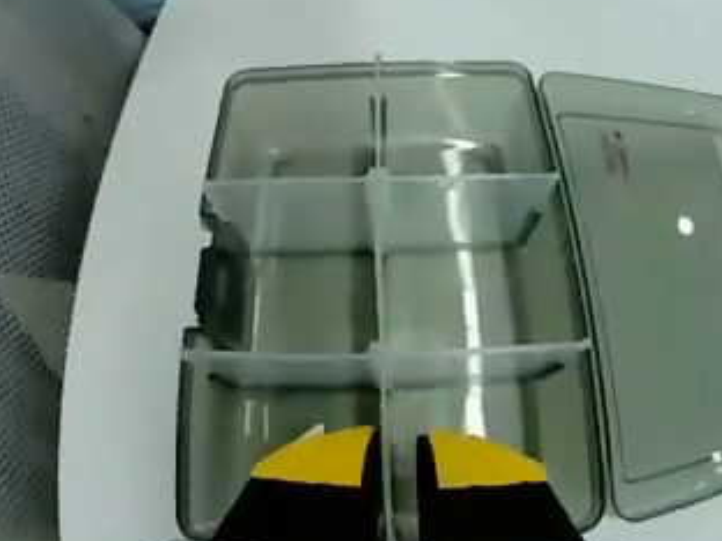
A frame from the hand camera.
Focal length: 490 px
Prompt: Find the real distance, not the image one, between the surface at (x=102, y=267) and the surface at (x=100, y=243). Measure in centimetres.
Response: They're about 1.2 cm apart.

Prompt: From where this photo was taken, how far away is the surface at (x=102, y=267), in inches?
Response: I'd say 7.6 in.

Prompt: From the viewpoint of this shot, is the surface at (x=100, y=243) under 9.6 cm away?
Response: nope

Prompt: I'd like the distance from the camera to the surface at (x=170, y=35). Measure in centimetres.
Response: Its depth is about 24.7 cm.

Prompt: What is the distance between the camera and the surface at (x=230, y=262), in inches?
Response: Approximately 6.4 in.

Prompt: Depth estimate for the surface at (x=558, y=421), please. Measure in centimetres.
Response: That's 14.2 cm.

